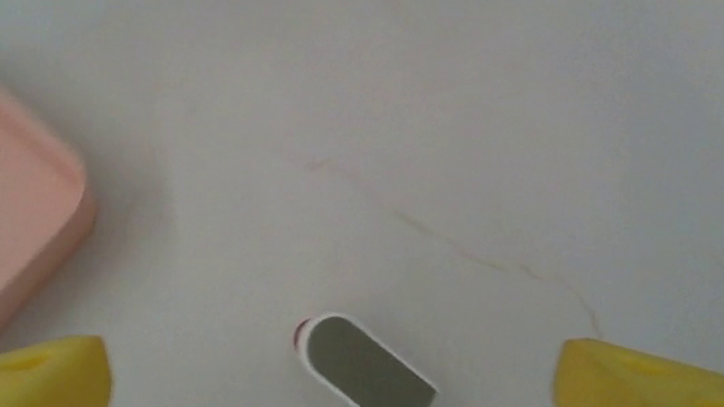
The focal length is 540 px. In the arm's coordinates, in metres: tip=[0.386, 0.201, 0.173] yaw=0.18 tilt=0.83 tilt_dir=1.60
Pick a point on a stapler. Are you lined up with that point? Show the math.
Stapler: at (368, 373)
Spot straight below the gripper: (273, 364)
Offset right in the image ≈ 0.035 m
Offset up in the image ≈ -0.003 m
Image right, in the arm's axes = (cos(yaw), sin(yaw)) = (cos(0.18), sin(0.18)) = (0.984, 0.179)
Image up, in the arm's axes = (-sin(yaw), cos(yaw)) = (-0.179, 0.984)
Move = offset right · image right + offset up · image up = 0.035 · (0.984, 0.179) + (-0.003) · (-0.179, 0.984) = (0.035, 0.003) m
New position = tip + move = (0.386, 0.201) + (0.035, 0.003) = (0.421, 0.204) m
Distance to move = √(0.035² + 0.003²) = 0.035 m
Lined up (within 0.02 m)? 0.035 ≥ 0.02, so no
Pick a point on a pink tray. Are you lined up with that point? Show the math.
Pink tray: at (14, 239)
Spot straight below the gripper: (273, 364)
Offset right in the image ≈ -0.119 m
Offset up in the image ≈ 0.051 m
Image right, in the arm's axes = (cos(yaw), sin(yaw)) = (cos(0.18), sin(0.18)) = (0.984, 0.179)
Image up, in the arm's axes = (-sin(yaw), cos(yaw)) = (-0.179, 0.984)
Move = offset right · image right + offset up · image up = -0.119 · (0.984, 0.179) + 0.051 · (-0.179, 0.984) = (-0.126, 0.029) m
New position = tip + move = (0.386, 0.201) + (-0.126, 0.029) = (0.260, 0.230) m
Distance to move = √((-0.126)² + 0.029²) = 0.129 m
Lined up (within 0.02 m)? 0.129 ≥ 0.02, so no
